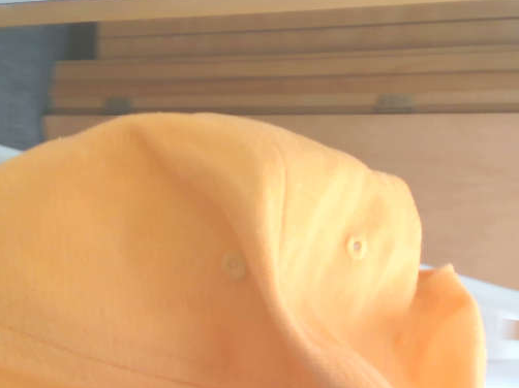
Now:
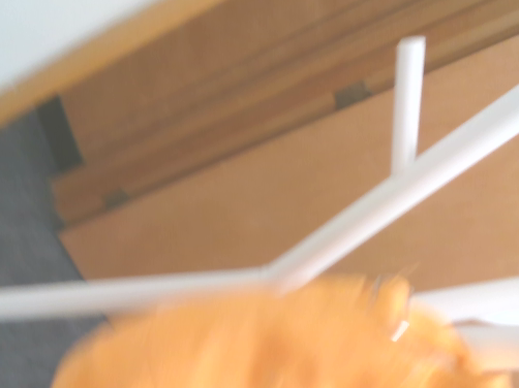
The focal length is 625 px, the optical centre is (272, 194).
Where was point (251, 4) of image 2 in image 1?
out of view
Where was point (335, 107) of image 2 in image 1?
[374, 111]
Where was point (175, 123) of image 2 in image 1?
[208, 58]
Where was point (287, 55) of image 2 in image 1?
[347, 40]
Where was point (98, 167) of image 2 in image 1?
[111, 69]
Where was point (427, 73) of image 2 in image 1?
[473, 112]
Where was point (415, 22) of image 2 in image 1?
[480, 60]
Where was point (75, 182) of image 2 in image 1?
[81, 73]
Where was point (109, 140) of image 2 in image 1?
[132, 47]
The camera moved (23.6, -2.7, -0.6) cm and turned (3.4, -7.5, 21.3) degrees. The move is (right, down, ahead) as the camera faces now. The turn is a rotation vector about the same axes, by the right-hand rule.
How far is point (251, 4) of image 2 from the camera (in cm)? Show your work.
Same point in image 1: out of view, so can't triangulate
Depth by eye ~ 180.4 cm
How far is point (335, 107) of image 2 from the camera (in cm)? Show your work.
Same point in image 1: (374, 111)
Lens distortion: small
With the camera's turn undone = (374, 111) rotated by (-3.4, 7.5, -21.3) degrees = (426, 99)
Parallax in x = 426 - 335 = 91 px
Pixels from centre = 426 - 272 = 154 px
Depth = (focal length * move right - pixels from centre * move ahead) / parallax = (625 * 23.6 - 154 * (-0.6)) / 91 = (14750 - (-92.4)) / 91 = 14842.4 / 91 = 163.1 cm
